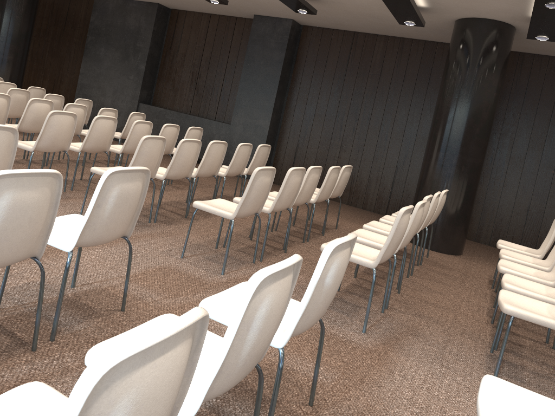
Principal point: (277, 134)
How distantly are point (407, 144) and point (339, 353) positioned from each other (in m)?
5.85

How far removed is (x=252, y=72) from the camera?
9.21 metres

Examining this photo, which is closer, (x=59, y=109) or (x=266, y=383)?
(x=266, y=383)

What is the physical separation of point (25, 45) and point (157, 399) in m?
11.5

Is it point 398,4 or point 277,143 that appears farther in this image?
point 277,143

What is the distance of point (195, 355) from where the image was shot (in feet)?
3.56

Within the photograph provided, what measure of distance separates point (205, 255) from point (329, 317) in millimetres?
1280

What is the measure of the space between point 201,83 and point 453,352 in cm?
792

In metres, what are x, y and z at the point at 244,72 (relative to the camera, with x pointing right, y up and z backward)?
(-0.64, 1.22, -9.29)

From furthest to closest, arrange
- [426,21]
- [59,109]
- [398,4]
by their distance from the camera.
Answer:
1. [59,109]
2. [426,21]
3. [398,4]

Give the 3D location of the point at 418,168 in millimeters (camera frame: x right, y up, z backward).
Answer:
(2425, -587, -8190)

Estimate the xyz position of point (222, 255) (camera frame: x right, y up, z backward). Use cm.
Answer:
(-49, -108, -425)

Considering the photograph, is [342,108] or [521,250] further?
[342,108]

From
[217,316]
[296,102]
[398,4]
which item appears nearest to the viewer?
[217,316]

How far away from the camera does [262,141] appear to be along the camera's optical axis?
9.05 meters

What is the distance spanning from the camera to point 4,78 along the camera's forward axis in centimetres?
1049

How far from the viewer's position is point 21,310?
2.57 m

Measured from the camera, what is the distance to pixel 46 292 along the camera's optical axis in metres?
2.84

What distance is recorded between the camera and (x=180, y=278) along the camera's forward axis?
351 centimetres

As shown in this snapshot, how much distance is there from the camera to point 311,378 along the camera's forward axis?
2529 mm

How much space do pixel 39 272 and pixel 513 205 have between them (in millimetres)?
6919

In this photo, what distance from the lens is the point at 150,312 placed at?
2.88 metres

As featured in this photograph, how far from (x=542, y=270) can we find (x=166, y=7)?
349 inches
